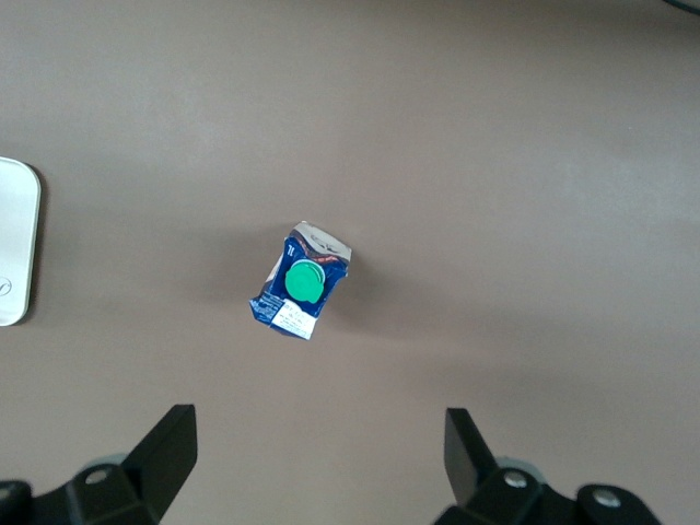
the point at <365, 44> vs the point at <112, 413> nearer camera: point at <365, 44>
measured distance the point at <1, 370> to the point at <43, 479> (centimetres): 17.0
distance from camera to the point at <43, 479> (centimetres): 60.4
